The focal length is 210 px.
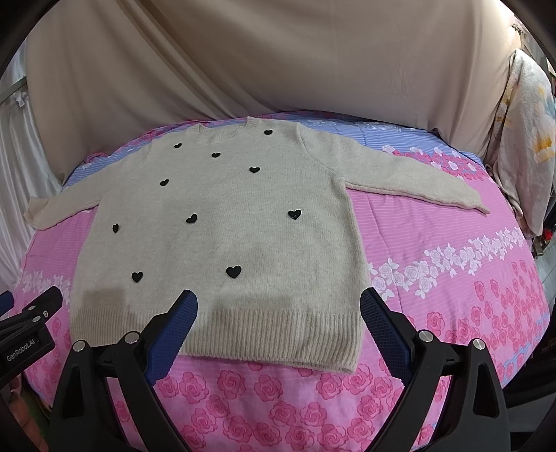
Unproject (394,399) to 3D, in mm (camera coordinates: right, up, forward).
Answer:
(142, -203, 177)

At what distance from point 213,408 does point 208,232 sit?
246mm

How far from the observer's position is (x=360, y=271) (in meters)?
0.265

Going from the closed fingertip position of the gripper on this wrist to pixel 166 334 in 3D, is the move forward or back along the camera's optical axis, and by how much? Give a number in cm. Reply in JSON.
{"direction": "back", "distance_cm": 5.3}

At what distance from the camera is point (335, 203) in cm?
34.4

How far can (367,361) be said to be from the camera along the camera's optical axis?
21.4 cm

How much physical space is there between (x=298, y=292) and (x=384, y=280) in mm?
127

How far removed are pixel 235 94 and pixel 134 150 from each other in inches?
13.32

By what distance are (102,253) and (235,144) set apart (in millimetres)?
363

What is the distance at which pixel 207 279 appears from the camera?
0.890 ft

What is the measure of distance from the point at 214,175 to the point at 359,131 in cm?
39.2

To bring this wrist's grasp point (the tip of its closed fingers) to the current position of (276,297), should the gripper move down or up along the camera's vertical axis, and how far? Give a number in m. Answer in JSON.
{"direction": "down", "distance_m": 0.042}

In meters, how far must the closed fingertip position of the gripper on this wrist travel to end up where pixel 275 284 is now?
0.142

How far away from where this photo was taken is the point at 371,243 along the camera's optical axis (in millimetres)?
314

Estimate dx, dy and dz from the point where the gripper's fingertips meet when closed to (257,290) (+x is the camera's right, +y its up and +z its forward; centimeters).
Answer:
(-2.8, -3.4, 13.4)

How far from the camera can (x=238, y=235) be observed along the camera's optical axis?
0.312m

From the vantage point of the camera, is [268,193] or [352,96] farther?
[352,96]

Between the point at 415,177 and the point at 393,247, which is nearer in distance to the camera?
the point at 393,247

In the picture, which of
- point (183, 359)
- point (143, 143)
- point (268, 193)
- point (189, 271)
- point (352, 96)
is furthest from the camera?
point (143, 143)

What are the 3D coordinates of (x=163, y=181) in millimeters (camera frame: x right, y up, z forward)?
(-237, 109, 388)

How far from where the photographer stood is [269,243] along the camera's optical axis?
0.999ft

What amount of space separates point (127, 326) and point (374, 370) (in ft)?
1.076

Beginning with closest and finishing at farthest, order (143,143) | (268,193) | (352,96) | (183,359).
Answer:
(183,359) → (268,193) → (352,96) → (143,143)

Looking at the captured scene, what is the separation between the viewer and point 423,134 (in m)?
0.520

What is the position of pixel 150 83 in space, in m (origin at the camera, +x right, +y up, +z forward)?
(-0.372, 0.434, 0.423)

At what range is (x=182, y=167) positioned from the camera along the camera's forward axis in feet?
1.361

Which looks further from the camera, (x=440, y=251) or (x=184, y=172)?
(x=184, y=172)
